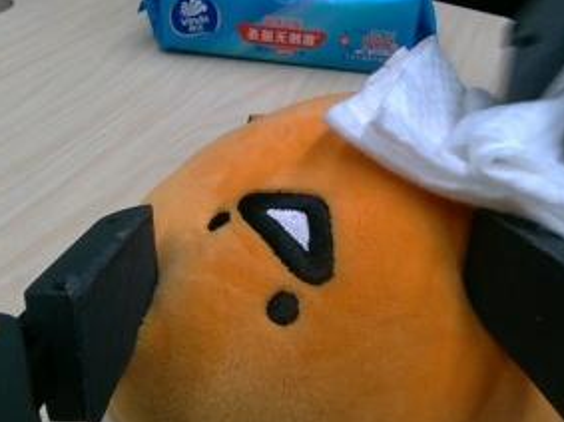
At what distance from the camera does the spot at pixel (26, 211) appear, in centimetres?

Approximately 20.9 centimetres.

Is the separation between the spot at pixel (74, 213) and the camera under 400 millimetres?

yep

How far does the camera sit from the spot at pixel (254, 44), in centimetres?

About 30.4 centimetres from the camera.

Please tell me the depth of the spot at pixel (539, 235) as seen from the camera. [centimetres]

7.5 centimetres, roughly.

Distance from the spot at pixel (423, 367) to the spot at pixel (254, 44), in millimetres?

About 270 millimetres apart.

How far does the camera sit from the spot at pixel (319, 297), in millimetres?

The spot at pixel (319, 297) sits about 84 millimetres away.

